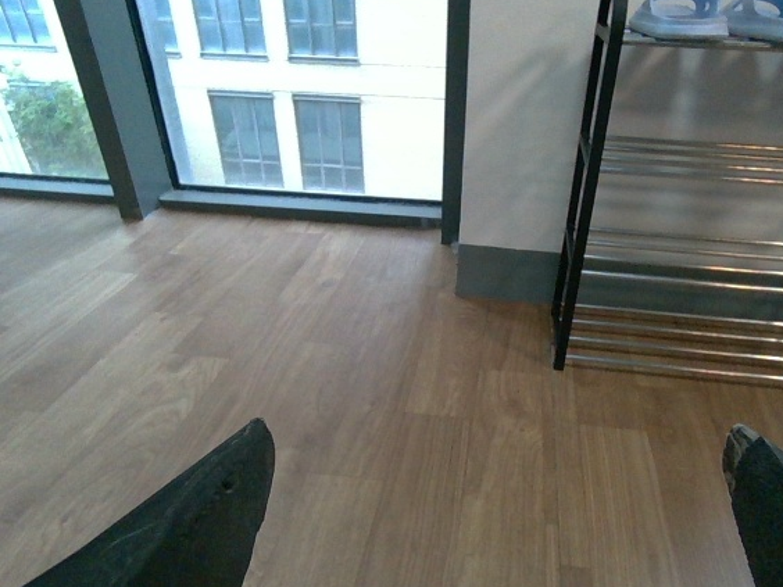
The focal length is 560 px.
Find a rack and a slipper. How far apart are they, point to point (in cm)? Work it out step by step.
Rack: at (744, 362), depth ~ 94.4 cm
Slipper: at (664, 20), depth ~ 69.9 cm
Gap in the image plane ~ 51.2 cm
Depth gap = 94.4 - 69.9 = 24.5 cm
Straight-line distance = sqrt(gap in the image plane**2 + depth gap**2) = sqrt(51.2**2 + 24.5**2) = 56.8 cm
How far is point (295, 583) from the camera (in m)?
0.62
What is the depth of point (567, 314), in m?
0.90
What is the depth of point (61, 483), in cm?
73.3
